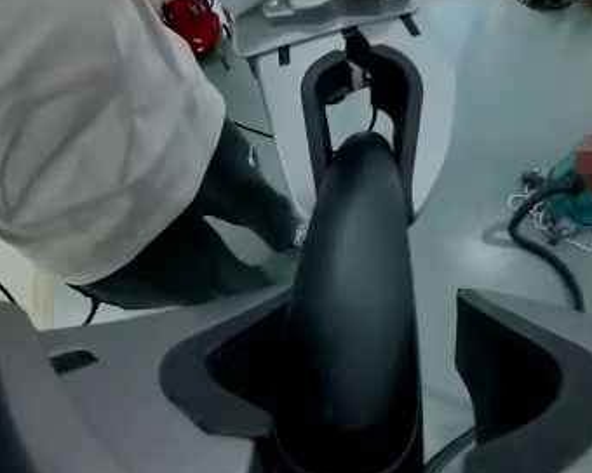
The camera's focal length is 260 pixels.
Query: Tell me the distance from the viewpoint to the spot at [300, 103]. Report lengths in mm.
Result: Around 122 mm.
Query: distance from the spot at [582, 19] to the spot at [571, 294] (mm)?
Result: About 2920 mm, straight-line.
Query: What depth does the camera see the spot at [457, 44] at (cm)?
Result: Roughly 123.4 cm from the viewpoint.
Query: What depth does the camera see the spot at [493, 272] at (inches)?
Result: Around 33.9 in.
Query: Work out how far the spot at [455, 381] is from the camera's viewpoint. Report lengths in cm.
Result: Around 81.8 cm.
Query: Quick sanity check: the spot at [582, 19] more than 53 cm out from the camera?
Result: yes
